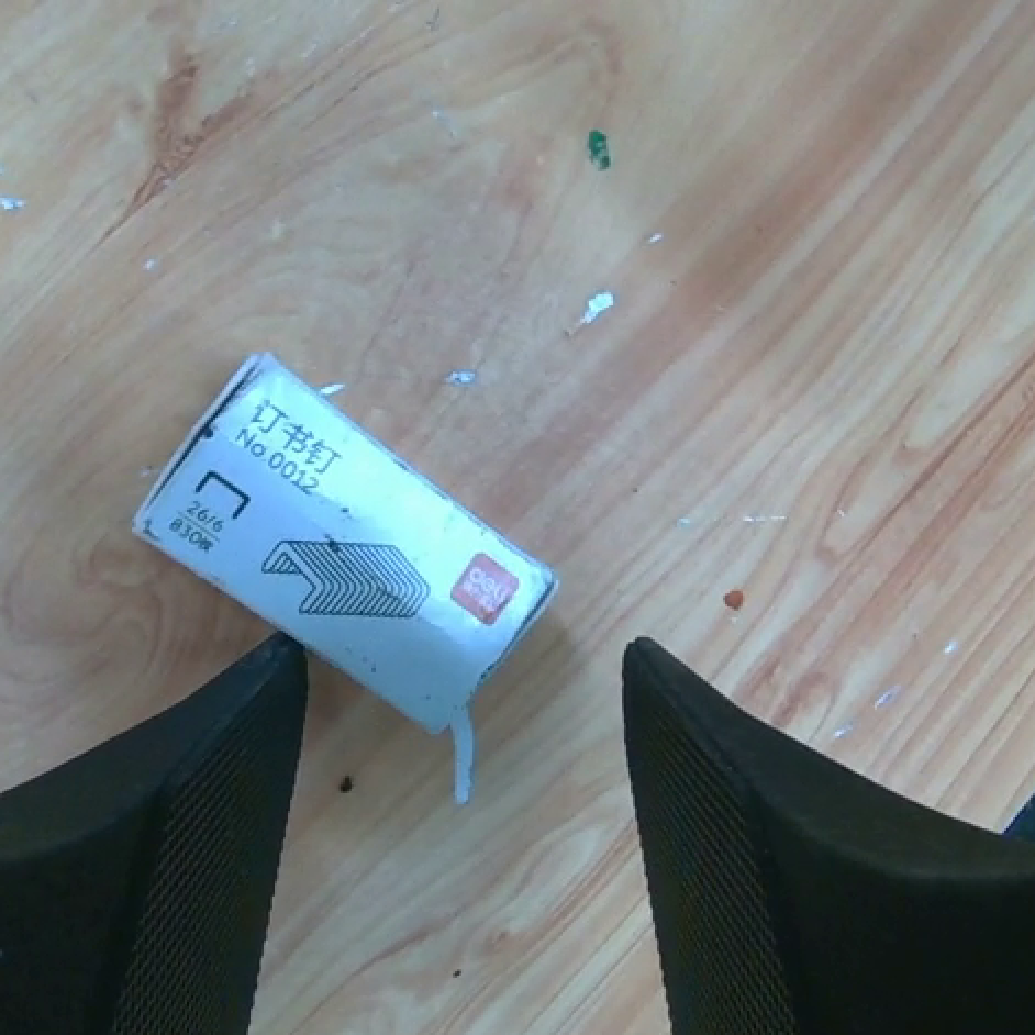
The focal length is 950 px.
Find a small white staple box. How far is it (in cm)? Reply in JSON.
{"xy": [288, 510], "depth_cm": 13.3}
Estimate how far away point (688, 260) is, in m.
0.16
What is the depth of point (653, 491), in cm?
16.5
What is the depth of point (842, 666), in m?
0.18
